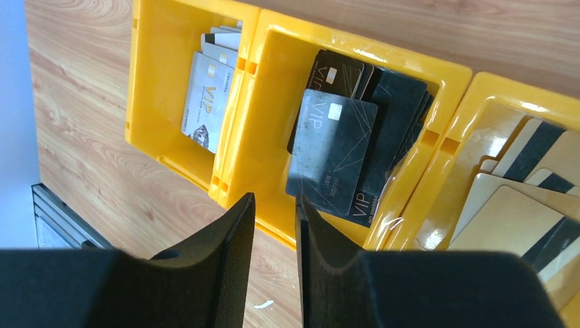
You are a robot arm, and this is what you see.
Would it be false to say the dark card seen at (335, 117) is to the left of the greyish credit card seen at (212, 74) from the camera's view?
=> Yes.
If the photo were rotated 180 degrees, would the dark card seen at (335, 117) be to the left or right of the greyish credit card seen at (212, 74)?
=> Left.
